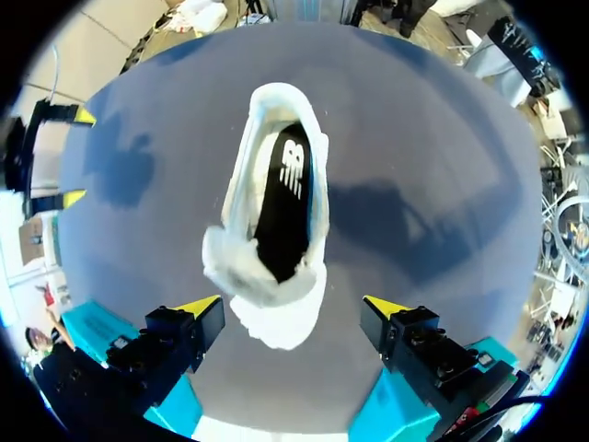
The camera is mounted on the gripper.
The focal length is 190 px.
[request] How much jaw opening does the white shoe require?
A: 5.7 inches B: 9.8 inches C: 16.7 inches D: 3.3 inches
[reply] D
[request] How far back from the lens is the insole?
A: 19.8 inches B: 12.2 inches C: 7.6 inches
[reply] C
